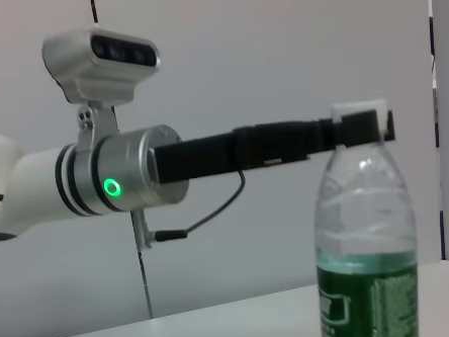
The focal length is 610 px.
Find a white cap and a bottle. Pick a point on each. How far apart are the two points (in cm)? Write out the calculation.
White cap: at (350, 108), depth ≈ 36.2 cm
Bottle: at (364, 223), depth ≈ 36.5 cm
Difference in the image plane ≈ 6.8 cm
Depth difference = 36.5 − 36.2 = 0.3 cm
Distance = √(difference in the image plane² + depth difference²) = √(6.8² + 0.3²) = 6.8 cm
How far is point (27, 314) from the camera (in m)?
0.768
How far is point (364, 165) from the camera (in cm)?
36.2
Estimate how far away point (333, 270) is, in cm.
37.9
